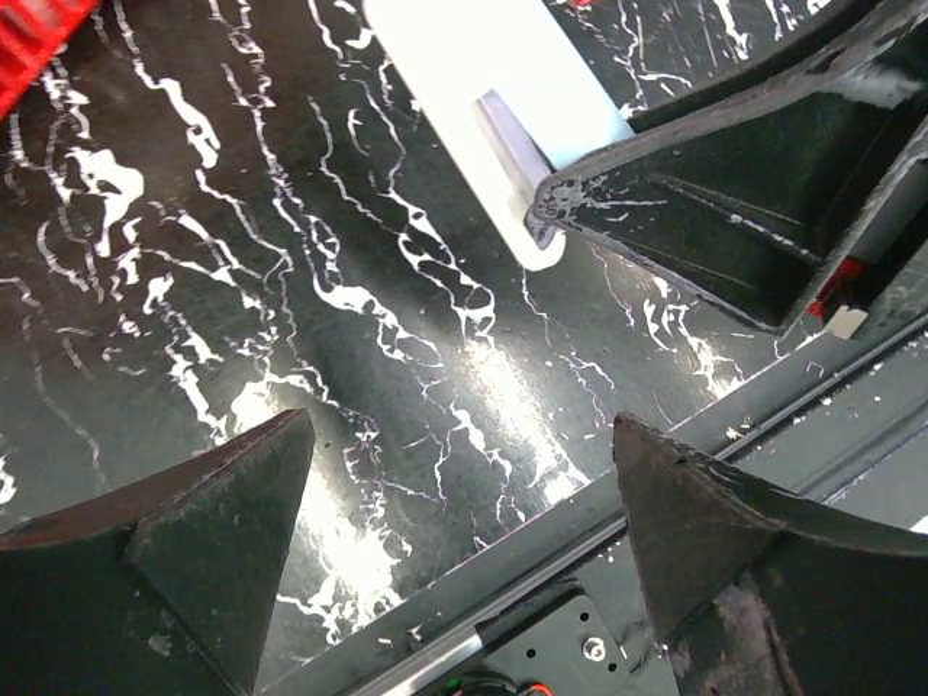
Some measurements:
Question: Check: the red basket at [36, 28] lies to the left of the end effector? (Y/N)
Answer: Y.

Question: How far in front of the tool tip does the red basket sit along the gripper's pointing direction, ignoring sideways offset, in cm? Tell me briefly.
Answer: Approx. 20.6 cm.

